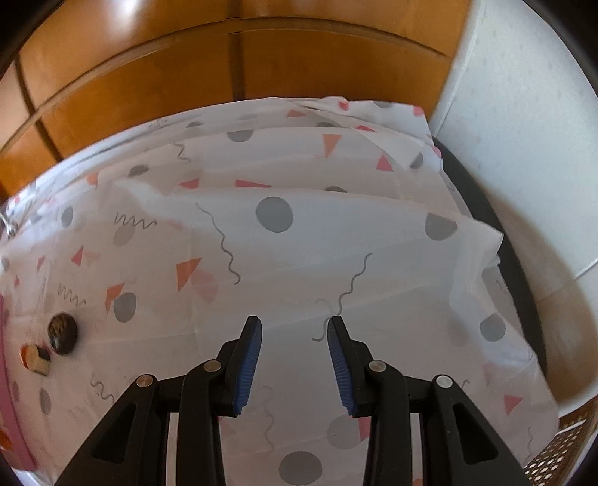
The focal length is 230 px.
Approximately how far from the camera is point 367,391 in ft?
0.218

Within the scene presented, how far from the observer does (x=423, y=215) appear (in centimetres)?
16.0

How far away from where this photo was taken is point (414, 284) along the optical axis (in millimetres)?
186

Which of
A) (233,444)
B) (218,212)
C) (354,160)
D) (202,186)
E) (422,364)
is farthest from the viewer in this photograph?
(354,160)

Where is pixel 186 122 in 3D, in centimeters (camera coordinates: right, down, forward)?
(-16.6, -21.2, 27.9)

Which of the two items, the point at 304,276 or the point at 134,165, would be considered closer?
the point at 304,276

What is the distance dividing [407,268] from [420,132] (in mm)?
220

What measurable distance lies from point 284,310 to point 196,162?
19.1 centimetres

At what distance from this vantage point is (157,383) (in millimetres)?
65

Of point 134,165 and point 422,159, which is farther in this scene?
point 422,159

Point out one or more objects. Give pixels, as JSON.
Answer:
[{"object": "dark round fruit", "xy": [62, 332]}]

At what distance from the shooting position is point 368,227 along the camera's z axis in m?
0.174

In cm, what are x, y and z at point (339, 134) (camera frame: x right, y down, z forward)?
(5.4, -15.3, 24.6)

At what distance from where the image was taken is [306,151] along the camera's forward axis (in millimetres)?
246

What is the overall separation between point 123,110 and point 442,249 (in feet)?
1.544

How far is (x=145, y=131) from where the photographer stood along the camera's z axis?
0.269m

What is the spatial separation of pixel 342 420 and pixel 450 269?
0.504 ft

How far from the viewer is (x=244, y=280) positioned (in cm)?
18.7
